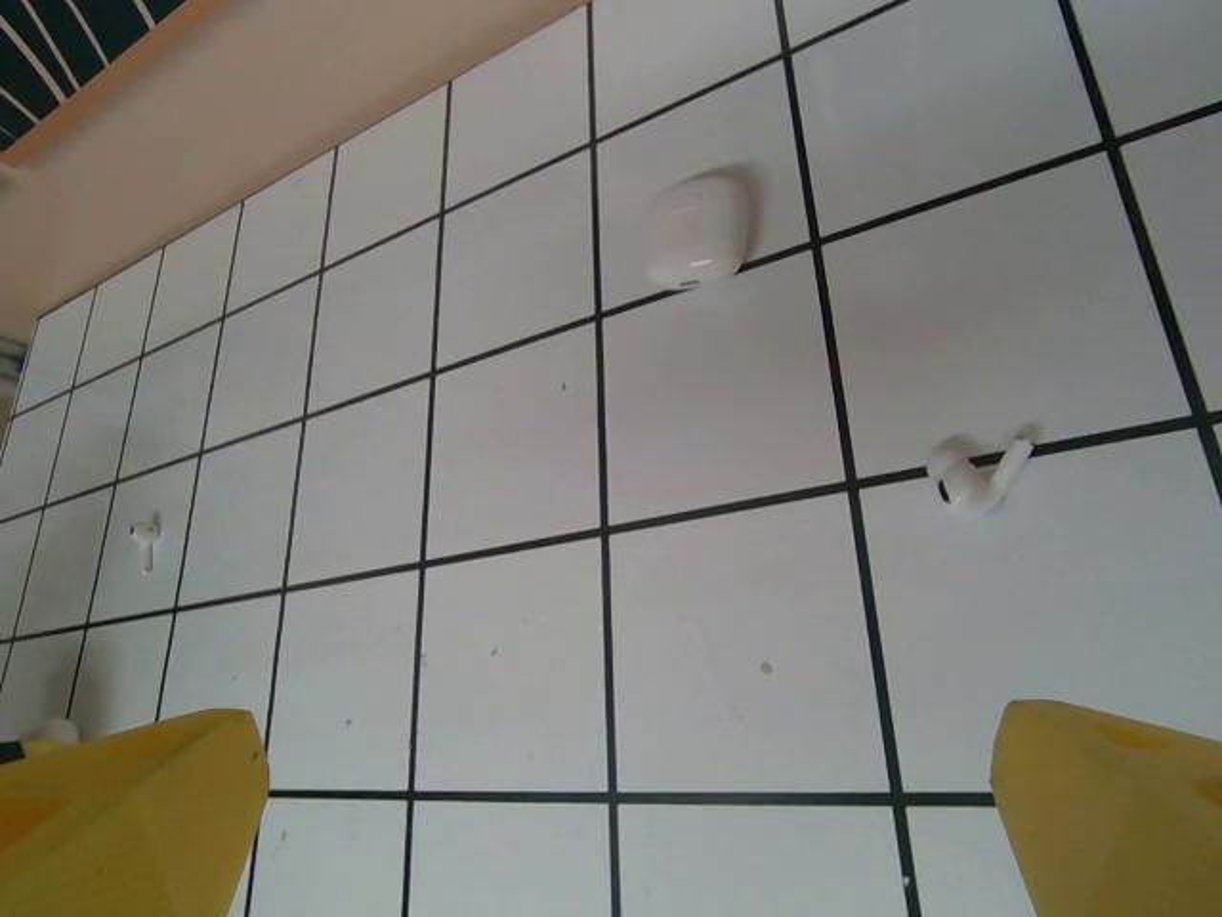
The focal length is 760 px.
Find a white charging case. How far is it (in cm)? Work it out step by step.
Position in the image: (697, 220)
Opposite edges: (646, 231), (747, 231)
Apparent size = 747 - 646 = 101 px
Physical size ≈ 4.3 cm
Distance = focal length * physical size / apparent size = 760 * 4.3 / 101 = 32.4 cm
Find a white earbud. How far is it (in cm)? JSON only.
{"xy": [965, 486], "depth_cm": 23.5}
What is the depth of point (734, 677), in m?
0.262
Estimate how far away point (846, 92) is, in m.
0.307
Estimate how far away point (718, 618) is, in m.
0.271
